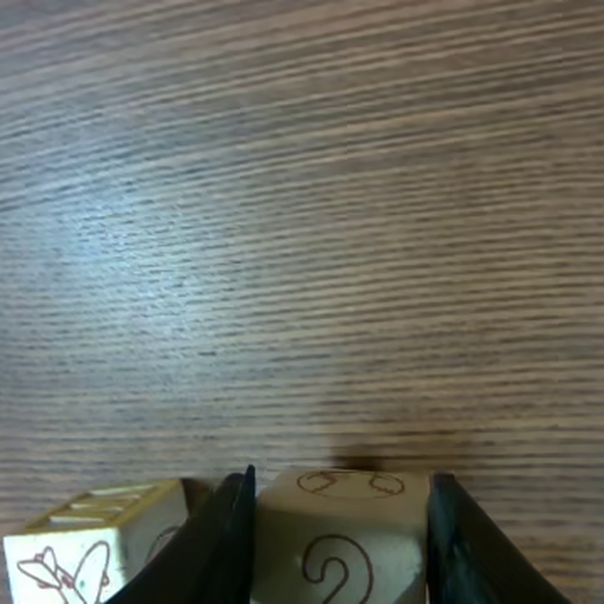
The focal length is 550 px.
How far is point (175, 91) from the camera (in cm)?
13.7
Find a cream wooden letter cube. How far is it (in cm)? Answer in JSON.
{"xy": [341, 517], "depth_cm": 8.8}
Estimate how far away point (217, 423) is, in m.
0.138
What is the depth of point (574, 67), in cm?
11.9
